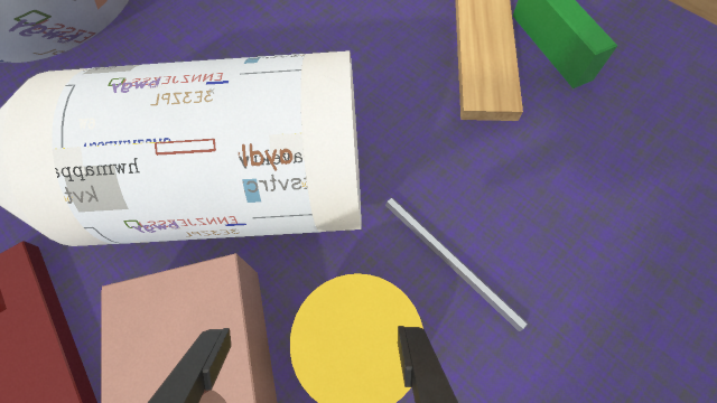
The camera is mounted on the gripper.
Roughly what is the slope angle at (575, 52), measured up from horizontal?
90°

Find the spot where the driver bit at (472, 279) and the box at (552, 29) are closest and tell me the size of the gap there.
101 millimetres

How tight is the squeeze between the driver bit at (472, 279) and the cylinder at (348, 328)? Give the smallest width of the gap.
24 millimetres

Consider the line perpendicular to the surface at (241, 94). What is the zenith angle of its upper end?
0°

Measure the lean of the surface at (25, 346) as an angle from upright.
90°

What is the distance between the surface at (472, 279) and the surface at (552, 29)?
123 millimetres

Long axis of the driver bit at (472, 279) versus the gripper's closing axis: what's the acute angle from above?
48°

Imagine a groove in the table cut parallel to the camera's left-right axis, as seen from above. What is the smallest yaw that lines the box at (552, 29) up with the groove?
66°

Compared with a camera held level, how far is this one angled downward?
66°

